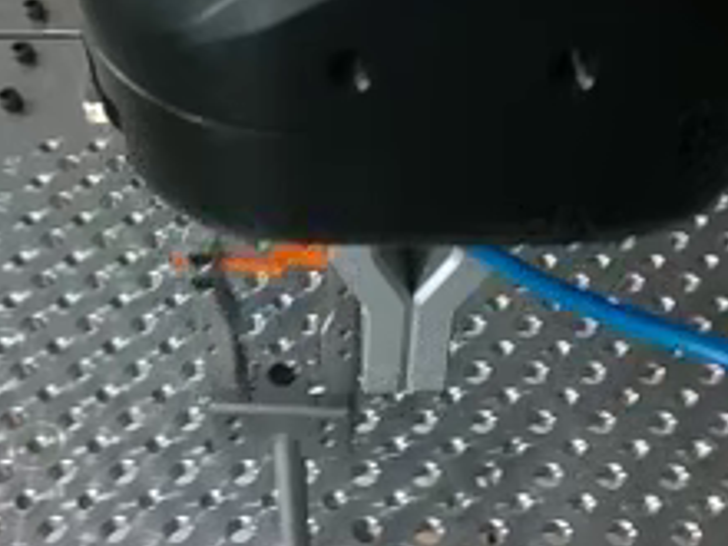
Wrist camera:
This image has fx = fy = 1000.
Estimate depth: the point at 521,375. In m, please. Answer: 0.35 m
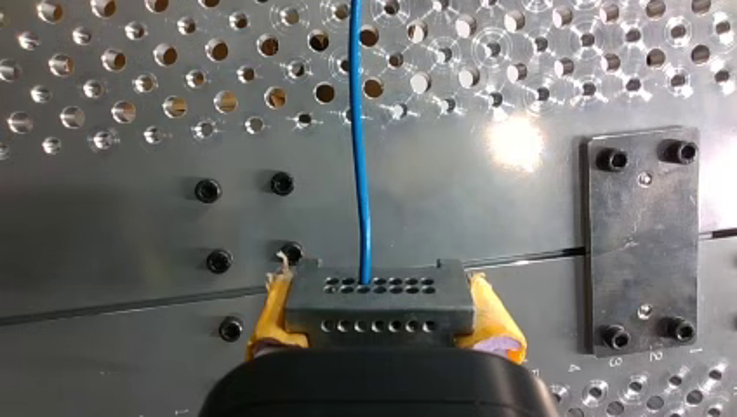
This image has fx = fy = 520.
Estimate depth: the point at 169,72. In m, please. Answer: 0.21 m
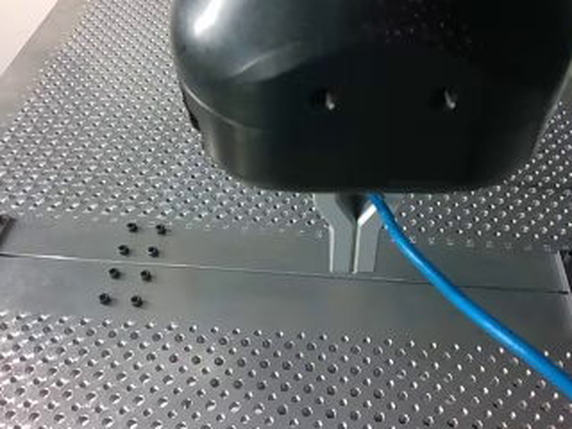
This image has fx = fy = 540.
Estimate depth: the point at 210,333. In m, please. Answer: 0.50 m
